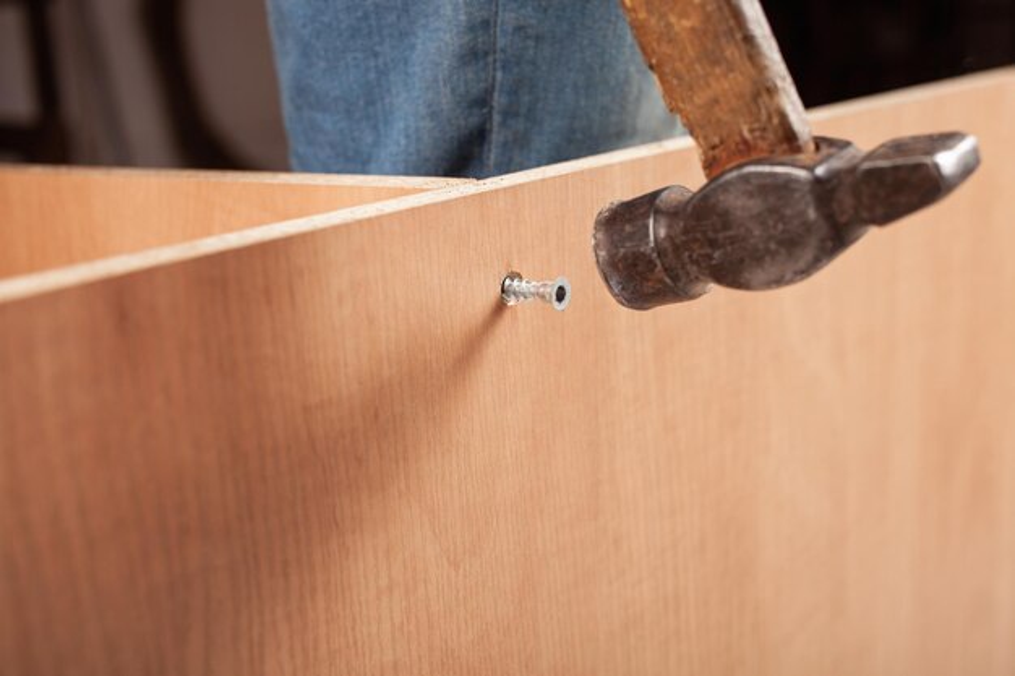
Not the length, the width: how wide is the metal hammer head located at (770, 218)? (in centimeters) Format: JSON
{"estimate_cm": 3.3}
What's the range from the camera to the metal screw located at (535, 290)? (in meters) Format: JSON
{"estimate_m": 0.535}
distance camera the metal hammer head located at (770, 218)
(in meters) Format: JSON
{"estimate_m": 0.483}
